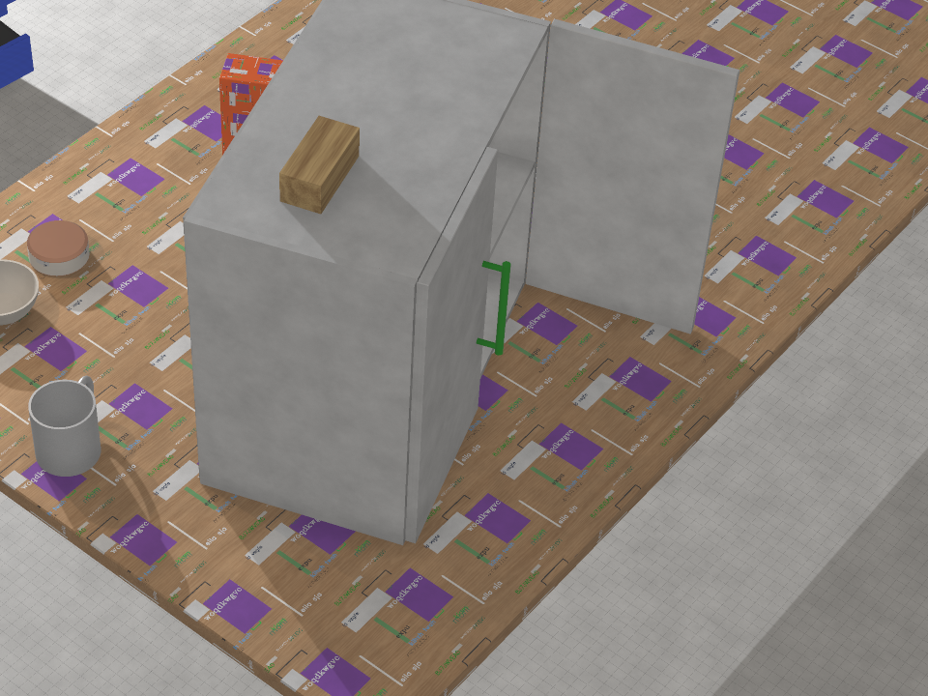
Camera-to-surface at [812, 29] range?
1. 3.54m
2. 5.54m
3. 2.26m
1

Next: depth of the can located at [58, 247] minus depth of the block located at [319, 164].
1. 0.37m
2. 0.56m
2

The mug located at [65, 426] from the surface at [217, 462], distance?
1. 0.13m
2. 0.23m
2

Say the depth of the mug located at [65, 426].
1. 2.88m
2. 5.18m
1

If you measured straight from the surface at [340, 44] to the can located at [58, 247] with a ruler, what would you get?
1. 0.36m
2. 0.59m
2

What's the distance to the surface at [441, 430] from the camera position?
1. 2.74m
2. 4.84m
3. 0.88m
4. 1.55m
1

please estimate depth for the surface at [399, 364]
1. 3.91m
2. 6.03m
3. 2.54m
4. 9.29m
3

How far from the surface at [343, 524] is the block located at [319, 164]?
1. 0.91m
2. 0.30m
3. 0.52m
3

